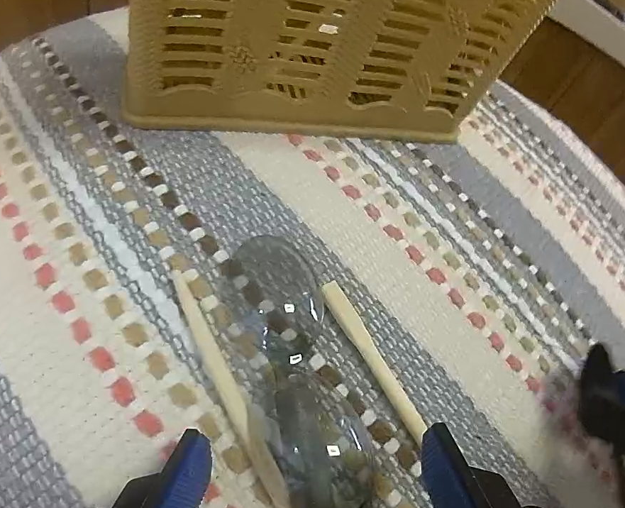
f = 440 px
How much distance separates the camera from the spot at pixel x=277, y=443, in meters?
0.125 m
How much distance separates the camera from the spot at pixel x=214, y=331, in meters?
0.141 m
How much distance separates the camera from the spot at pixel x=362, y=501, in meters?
0.121 m
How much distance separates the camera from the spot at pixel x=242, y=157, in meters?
0.188 m
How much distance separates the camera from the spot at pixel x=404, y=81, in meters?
0.193 m
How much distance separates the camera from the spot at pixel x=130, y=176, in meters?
0.167 m
